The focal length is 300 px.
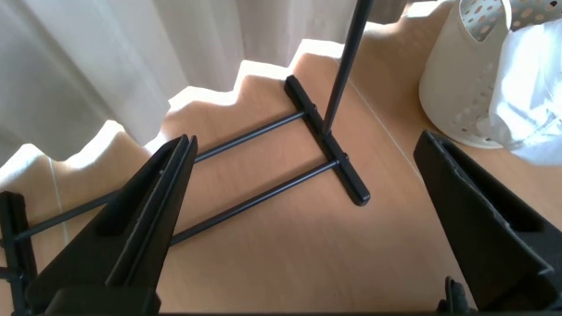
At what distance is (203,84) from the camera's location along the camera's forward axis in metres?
0.810

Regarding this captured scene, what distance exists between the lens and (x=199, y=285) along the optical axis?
2.185 ft

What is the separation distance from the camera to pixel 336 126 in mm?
834

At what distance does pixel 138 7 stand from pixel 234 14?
21.7 cm

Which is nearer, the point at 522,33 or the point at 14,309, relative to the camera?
the point at 522,33

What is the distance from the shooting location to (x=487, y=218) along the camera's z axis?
0.446ft

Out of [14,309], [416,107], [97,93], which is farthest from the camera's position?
[416,107]

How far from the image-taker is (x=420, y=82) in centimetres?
85.9

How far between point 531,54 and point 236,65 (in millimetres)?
632

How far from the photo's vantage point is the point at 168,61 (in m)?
0.713

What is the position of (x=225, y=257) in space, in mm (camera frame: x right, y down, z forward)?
(-126, 226, 692)

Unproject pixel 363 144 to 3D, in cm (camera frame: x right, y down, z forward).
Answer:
(22.1, -3.8, 81.3)

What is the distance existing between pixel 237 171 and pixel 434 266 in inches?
20.32

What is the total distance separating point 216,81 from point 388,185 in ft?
1.693

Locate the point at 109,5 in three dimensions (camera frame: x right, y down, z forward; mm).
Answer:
(-294, -264, 517)

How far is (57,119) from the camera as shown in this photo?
2.161 ft

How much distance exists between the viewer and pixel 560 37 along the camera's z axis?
47.7 centimetres

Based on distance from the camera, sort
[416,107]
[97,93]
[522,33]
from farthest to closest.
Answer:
[416,107]
[97,93]
[522,33]

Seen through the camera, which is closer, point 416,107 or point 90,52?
point 90,52

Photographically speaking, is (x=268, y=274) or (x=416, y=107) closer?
(x=268, y=274)

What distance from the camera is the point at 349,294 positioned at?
26.18 inches

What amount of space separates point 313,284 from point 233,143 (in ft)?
1.291

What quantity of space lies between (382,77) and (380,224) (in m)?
0.448
